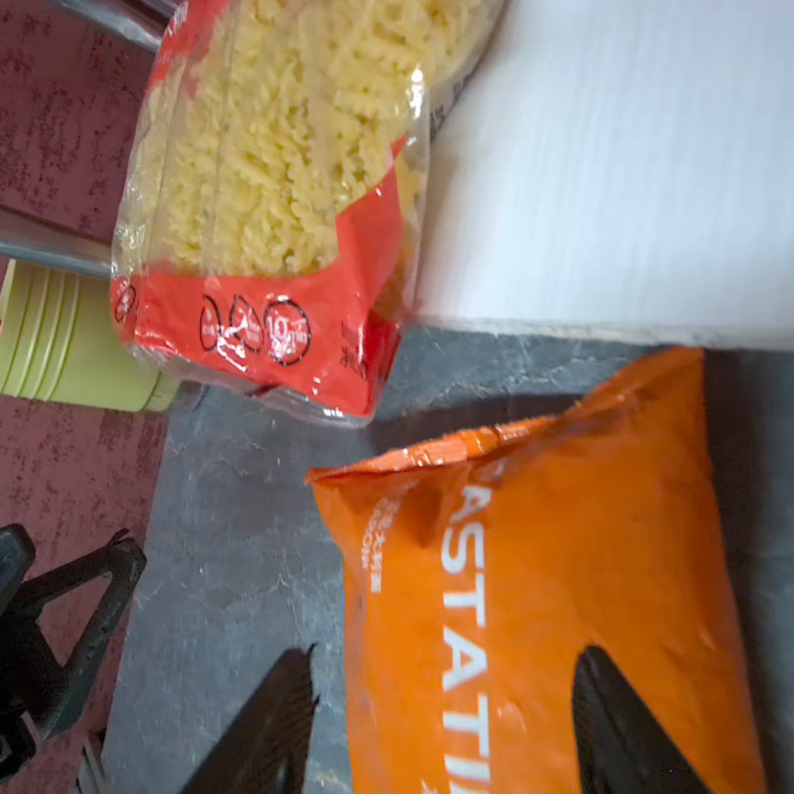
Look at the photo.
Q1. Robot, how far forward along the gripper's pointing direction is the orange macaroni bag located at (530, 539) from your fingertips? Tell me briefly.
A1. About 59 mm.

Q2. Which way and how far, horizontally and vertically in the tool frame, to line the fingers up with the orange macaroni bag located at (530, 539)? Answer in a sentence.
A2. The gripper should go 31 mm to the right and 24 mm down.

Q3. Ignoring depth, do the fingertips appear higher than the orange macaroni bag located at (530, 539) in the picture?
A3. No.

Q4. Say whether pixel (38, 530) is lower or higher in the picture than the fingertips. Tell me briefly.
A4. Pixel (38, 530) is higher in the picture.

